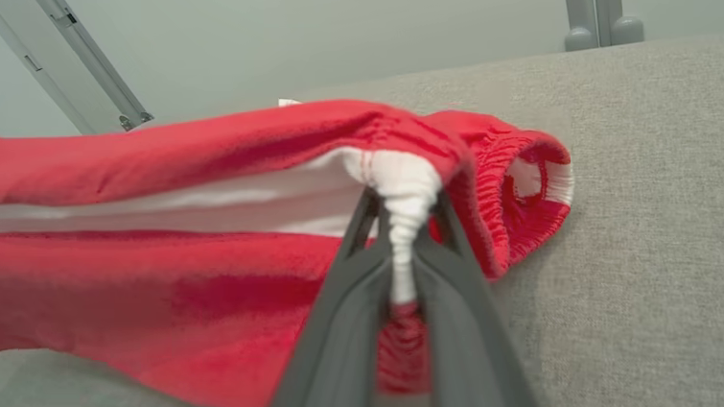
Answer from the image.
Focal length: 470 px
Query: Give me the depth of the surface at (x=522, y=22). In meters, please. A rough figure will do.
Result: 0.64 m
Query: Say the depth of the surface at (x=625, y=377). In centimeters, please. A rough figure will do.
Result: 17 cm
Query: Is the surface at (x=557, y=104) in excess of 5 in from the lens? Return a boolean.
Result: true
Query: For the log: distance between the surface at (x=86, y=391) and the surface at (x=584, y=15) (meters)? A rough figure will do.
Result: 0.66 m
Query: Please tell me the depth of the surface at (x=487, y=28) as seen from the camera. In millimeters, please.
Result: 662 mm
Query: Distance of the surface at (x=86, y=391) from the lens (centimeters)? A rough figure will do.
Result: 28 cm
